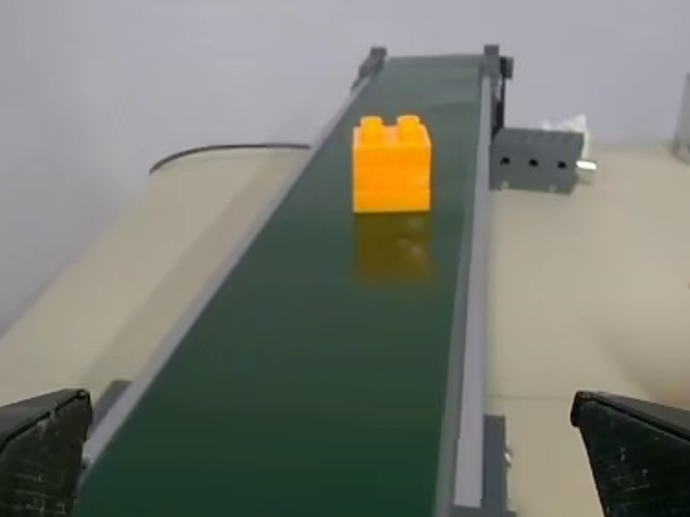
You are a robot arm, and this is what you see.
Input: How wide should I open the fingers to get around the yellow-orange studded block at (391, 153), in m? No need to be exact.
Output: about 0.03m
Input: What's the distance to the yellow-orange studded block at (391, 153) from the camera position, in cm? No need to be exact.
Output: about 30cm
